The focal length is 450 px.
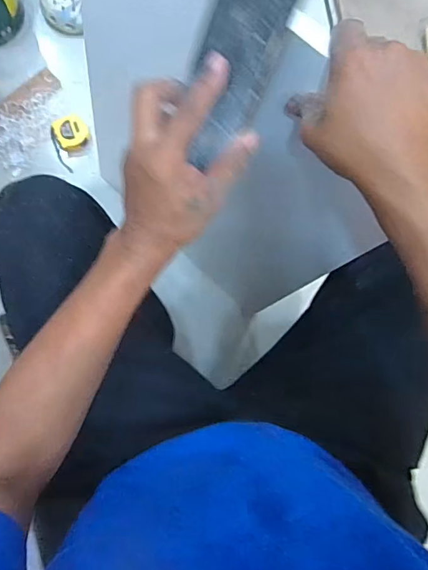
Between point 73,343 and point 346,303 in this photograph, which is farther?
point 346,303

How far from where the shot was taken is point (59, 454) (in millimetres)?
387

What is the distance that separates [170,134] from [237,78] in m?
0.065

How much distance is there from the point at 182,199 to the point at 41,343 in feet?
0.566

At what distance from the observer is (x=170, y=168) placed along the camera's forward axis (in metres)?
0.341

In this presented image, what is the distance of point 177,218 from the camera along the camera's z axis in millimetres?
360

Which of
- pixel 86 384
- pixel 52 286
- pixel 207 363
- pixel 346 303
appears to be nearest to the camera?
pixel 86 384

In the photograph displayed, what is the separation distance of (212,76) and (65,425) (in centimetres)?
30.5

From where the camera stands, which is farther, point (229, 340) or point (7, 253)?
point (229, 340)

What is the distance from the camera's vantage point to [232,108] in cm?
34.8

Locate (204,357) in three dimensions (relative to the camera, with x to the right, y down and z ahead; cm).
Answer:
(-2.4, 14.2, 91.8)

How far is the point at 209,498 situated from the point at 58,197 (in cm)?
31.5

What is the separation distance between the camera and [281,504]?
0.358 meters

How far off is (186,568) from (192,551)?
1.6 centimetres

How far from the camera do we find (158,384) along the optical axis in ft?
1.821

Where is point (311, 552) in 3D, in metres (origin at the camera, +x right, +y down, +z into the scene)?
(0.058, 0.166, 0.307)

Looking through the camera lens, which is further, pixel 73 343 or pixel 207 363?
pixel 207 363

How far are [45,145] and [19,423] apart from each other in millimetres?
729

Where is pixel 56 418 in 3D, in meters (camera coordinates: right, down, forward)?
(-0.132, 0.110, 0.372)

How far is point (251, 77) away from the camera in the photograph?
0.332 meters

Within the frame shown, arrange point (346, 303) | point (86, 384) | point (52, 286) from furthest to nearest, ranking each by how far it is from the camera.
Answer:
point (346, 303), point (52, 286), point (86, 384)

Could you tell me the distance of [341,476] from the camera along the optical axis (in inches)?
15.65

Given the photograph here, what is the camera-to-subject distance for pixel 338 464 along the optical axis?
0.422 m
